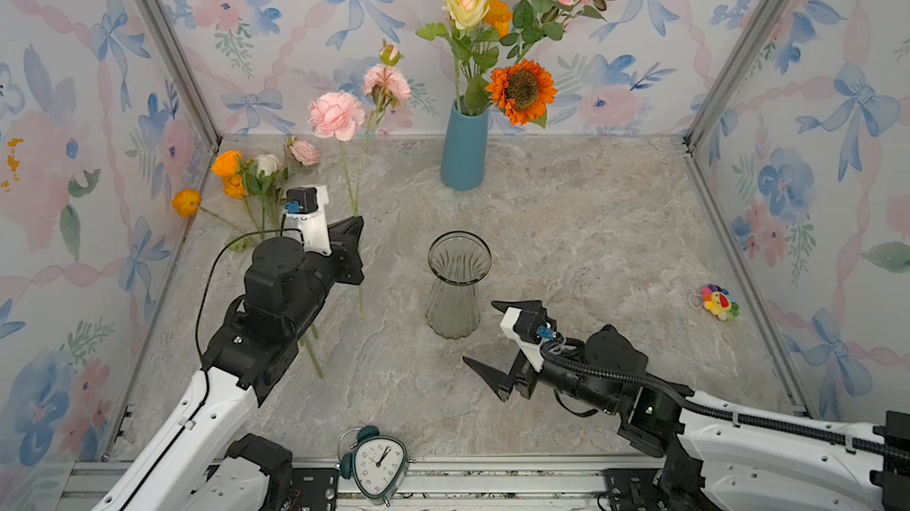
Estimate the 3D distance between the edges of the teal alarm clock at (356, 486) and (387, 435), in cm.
8.0
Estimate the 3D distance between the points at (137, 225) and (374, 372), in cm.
52.8
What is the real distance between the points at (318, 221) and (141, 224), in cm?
51.4
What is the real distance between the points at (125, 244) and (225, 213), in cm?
21.4
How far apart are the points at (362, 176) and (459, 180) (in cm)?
22.2
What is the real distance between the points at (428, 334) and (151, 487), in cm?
53.8
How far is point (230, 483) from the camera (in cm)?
60.8
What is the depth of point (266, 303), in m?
0.54
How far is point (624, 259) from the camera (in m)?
1.03
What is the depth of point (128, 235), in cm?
92.3
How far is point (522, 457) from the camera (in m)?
0.81
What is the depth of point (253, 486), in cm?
62.3
